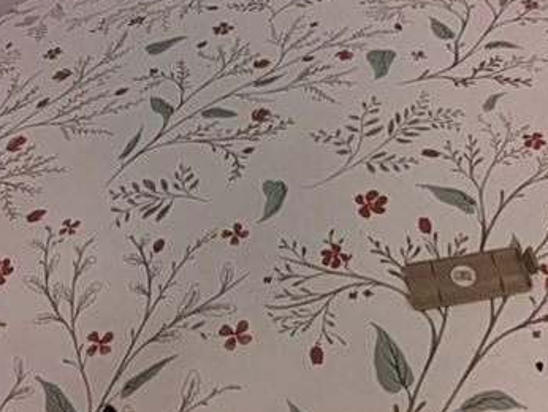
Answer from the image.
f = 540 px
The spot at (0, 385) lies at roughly 219 mm from the camera.
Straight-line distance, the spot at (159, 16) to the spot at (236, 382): 313 mm.
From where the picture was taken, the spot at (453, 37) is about 349 mm away.
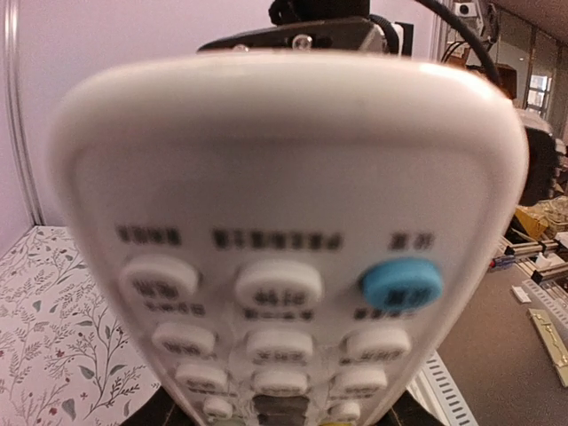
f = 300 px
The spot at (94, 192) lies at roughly 30 mm from the camera.
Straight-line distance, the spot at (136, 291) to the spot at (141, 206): 14 mm.
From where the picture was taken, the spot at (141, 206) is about 31 mm away.
